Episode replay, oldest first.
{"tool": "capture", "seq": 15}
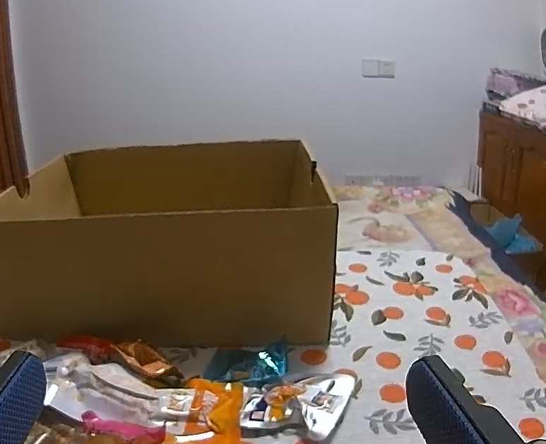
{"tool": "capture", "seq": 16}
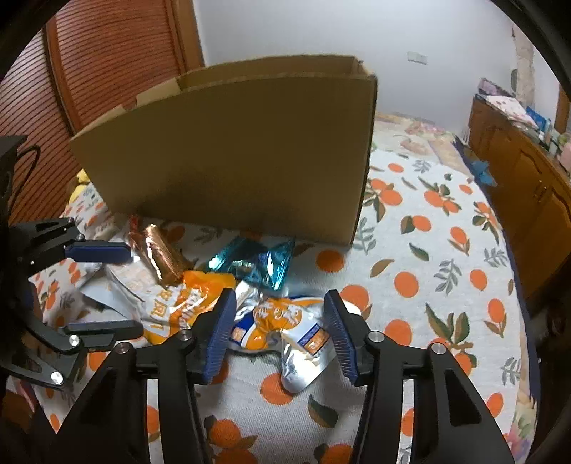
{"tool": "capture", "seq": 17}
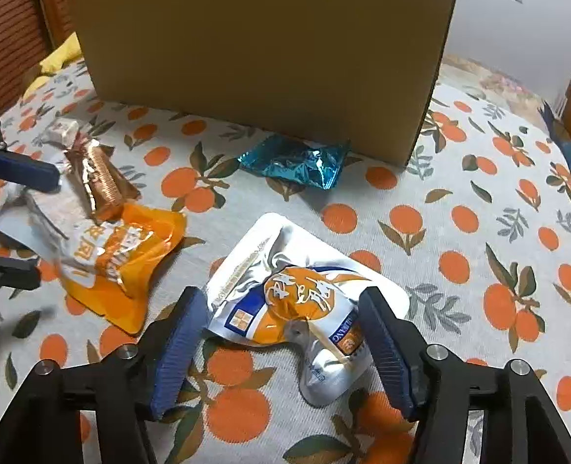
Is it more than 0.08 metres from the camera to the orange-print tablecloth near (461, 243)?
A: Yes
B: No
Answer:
A: Yes
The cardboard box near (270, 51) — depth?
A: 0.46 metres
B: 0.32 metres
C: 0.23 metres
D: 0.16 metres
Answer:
D: 0.16 metres
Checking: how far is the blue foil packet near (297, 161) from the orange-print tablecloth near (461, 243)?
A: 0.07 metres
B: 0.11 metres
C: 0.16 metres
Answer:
B: 0.11 metres
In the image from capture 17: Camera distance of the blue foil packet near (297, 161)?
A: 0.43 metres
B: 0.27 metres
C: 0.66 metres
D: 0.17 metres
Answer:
D: 0.17 metres
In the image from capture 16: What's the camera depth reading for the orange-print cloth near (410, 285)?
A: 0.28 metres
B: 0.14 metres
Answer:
B: 0.14 metres
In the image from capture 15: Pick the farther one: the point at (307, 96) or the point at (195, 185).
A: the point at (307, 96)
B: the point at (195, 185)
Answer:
A: the point at (307, 96)
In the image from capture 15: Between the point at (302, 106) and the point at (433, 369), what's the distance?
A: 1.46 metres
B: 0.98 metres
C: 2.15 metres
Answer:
C: 2.15 metres
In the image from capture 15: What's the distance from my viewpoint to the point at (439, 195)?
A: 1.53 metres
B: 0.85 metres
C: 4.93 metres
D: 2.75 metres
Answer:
A: 1.53 metres
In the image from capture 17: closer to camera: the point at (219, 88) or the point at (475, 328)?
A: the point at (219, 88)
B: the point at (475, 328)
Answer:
B: the point at (475, 328)
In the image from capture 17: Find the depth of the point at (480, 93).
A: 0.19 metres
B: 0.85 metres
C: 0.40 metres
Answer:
B: 0.85 metres
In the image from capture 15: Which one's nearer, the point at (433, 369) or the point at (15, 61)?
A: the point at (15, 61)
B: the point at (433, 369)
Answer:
B: the point at (433, 369)
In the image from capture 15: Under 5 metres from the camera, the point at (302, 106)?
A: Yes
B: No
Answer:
A: Yes
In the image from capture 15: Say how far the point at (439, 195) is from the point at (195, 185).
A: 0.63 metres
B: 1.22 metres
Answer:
B: 1.22 metres
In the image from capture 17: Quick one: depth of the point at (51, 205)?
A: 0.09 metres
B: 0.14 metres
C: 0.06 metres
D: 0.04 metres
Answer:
B: 0.14 metres
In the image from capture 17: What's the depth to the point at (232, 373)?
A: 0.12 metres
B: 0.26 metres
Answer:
A: 0.12 metres
